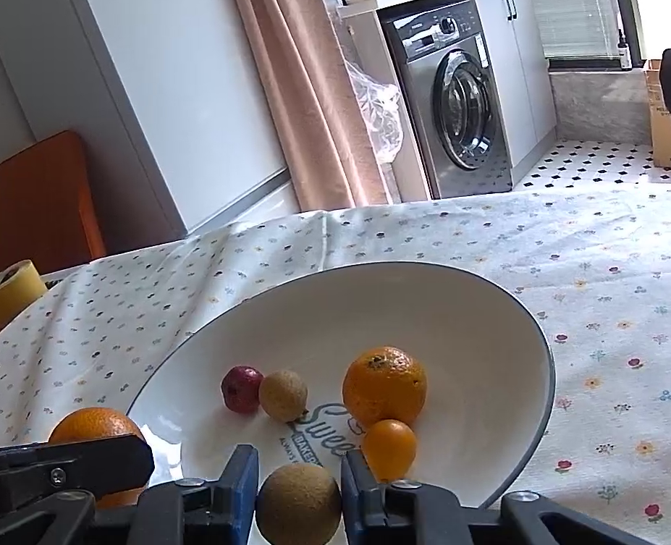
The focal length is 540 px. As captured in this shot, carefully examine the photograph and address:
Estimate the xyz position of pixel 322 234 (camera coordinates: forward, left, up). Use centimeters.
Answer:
(48.1, 1.1, 3.4)

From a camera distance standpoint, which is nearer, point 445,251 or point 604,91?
point 445,251

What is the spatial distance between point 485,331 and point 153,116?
0.940 m

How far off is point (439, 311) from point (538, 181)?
86.34 inches

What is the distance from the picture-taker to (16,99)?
1.252 meters

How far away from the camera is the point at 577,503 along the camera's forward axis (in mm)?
185

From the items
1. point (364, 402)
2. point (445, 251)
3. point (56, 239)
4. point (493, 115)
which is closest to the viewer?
point (364, 402)

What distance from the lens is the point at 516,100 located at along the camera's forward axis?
2.213 m

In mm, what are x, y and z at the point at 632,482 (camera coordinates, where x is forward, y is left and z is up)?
(184, -123, -82)

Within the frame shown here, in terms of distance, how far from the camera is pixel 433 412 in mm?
248

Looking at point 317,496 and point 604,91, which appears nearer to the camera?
point 317,496

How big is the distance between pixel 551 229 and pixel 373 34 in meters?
1.324

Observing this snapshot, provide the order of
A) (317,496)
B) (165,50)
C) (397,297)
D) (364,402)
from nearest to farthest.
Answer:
1. (317,496)
2. (364,402)
3. (397,297)
4. (165,50)

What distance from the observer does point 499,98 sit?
2.088 meters

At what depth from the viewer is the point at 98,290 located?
1.802 feet

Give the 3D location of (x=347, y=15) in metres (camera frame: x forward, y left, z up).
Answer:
(1.469, -0.042, 0.761)

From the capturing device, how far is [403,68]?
159.4 centimetres

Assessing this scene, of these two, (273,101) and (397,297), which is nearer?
(397,297)

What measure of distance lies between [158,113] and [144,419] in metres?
0.898

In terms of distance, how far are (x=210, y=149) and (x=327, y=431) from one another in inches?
38.35

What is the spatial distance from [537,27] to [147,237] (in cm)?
221.0

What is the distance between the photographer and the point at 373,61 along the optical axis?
1560 mm

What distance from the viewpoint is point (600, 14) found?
2267 millimetres
